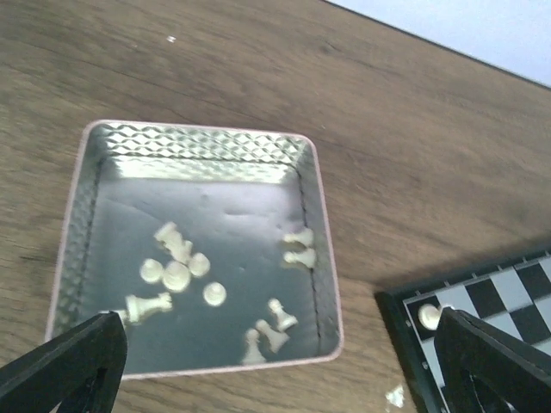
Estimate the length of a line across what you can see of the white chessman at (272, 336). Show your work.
Physical size ≈ 2.5 cm
Edges: (256, 322), (282, 345)
Size in pixels = √((282 − 256)² + (345 − 322)²) = 35 px
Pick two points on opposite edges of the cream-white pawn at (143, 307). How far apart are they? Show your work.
Physical size ≈ 2.8 cm
Edges: (127, 309), (171, 306)
Size in pixels = √((171 − 127)² + (309 − 306)²) = 44 px
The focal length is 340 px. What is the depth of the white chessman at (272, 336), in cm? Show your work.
Depth = focal length × physical size ÷ size in pixels = 340 × 2.5 ÷ 35 = 24.3 cm
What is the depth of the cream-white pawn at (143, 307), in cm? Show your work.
Depth = focal length × physical size ÷ size in pixels = 340 × 2.8 ÷ 44 = 21.6 cm
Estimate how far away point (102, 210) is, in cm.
26.0
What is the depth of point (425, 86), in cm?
42.3
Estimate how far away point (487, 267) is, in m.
0.31
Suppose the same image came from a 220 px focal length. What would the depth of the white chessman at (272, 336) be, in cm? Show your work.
Depth = focal length × physical size ÷ size in pixels = 220 × 2.5 ÷ 35 = 15.7 cm
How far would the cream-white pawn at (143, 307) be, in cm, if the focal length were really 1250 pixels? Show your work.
Depth = focal length × physical size ÷ size in pixels = 1250 × 2.8 ÷ 44 = 79.5 cm
